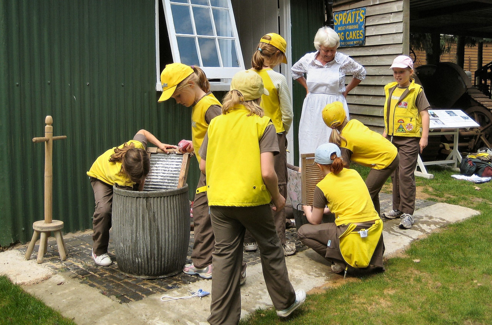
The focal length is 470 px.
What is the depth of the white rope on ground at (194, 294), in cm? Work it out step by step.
Opposite edges: (161, 300), (208, 291)
Actual size ≈ 37.0 cm
Apparent size = √((208 − 161)² + (300 − 291)²) = 48 px
Depth = focal length × actual size / apparent size = 470 × 37.0 / 48 = 362.3 cm
